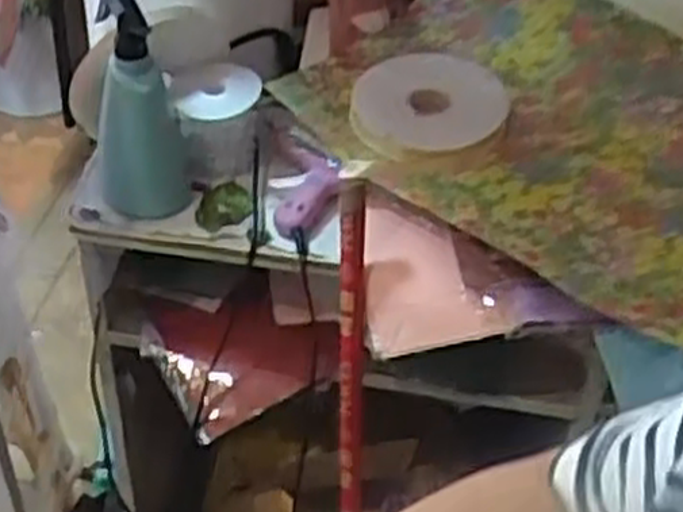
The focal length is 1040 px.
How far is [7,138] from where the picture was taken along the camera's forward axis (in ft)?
8.59

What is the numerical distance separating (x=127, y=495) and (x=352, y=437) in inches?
17.42

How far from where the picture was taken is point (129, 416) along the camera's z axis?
1268 millimetres

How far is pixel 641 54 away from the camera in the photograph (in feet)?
3.58

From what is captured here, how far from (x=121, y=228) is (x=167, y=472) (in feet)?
1.57

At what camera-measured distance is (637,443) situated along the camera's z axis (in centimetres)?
38.8

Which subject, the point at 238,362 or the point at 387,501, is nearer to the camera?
the point at 238,362

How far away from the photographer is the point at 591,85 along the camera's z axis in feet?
3.55

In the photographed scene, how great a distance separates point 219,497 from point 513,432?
1.387 feet

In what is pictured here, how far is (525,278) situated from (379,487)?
468 mm

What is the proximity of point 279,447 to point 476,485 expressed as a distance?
1017 mm

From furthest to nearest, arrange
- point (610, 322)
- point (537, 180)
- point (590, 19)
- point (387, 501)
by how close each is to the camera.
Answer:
point (387, 501)
point (590, 19)
point (537, 180)
point (610, 322)

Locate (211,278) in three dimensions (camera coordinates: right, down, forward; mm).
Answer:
(-140, 24, 1115)

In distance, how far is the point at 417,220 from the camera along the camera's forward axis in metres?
0.97

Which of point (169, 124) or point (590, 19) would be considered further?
point (590, 19)

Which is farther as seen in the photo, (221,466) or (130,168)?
(221,466)

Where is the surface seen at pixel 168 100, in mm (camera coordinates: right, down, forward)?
(-167, -150, 1001)

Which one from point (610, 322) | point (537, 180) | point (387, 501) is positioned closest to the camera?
point (610, 322)

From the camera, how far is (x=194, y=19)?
1.00 meters

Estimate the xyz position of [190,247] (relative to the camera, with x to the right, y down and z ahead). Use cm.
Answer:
(-14.5, -0.8, 99.4)

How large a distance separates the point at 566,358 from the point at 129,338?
455 millimetres

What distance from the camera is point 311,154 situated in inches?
40.61

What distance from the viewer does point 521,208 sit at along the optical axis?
0.96m
